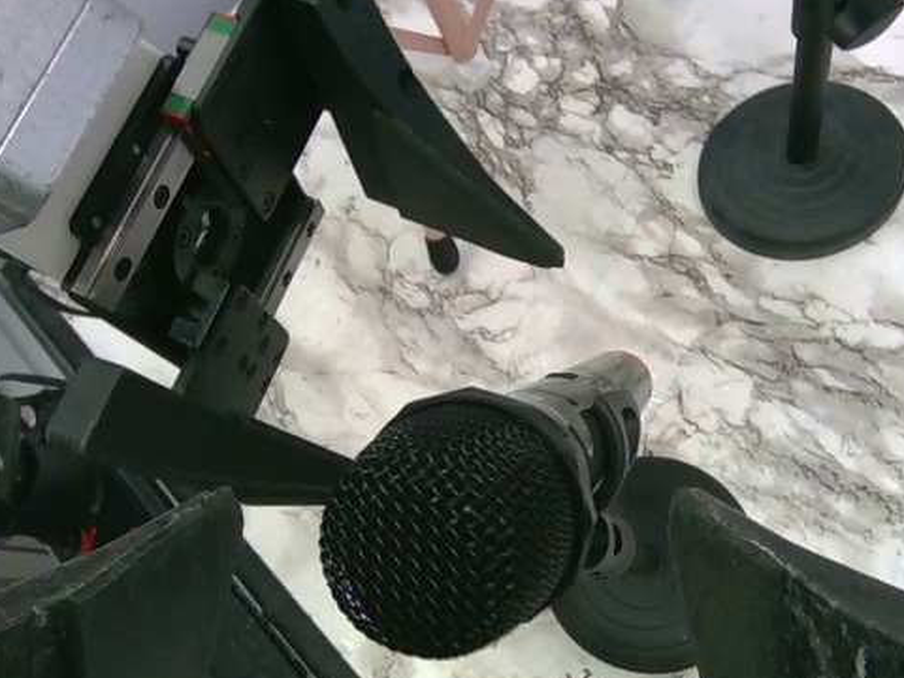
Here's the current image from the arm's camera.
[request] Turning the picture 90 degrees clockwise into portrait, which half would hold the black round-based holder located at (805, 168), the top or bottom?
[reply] bottom
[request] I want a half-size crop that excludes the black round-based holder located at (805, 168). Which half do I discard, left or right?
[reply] right
